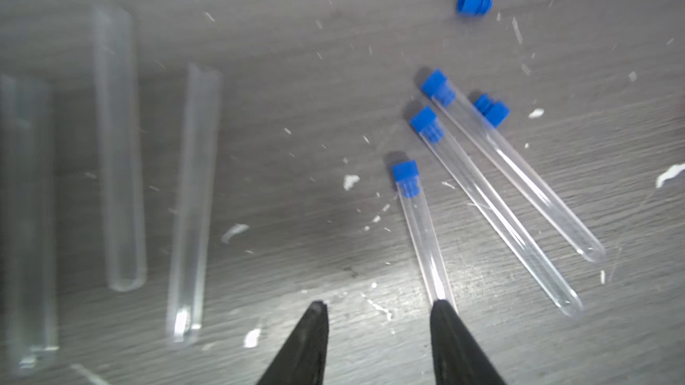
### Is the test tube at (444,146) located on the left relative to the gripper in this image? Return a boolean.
false

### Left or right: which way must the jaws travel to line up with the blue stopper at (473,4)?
right

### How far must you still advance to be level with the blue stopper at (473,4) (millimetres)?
138 mm

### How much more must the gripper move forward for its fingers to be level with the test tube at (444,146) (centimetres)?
10.0 cm

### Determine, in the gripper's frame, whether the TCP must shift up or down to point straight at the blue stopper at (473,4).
up

